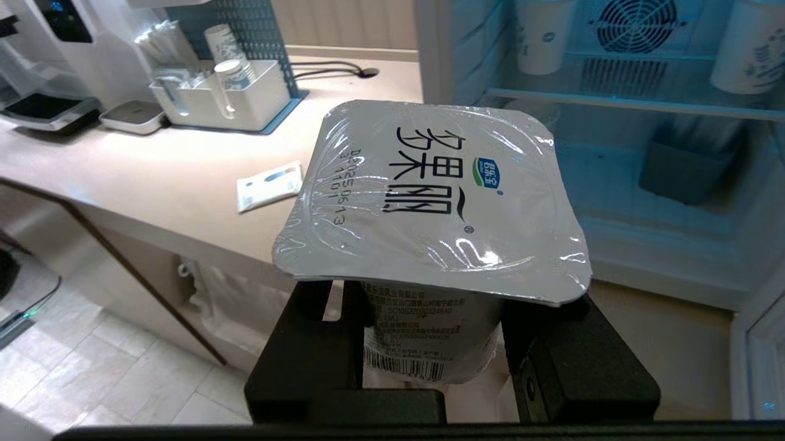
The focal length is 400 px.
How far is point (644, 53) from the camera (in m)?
0.478
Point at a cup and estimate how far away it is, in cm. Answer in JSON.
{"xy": [546, 40], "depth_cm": 44.7}
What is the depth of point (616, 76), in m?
0.501
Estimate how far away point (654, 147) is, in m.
0.475
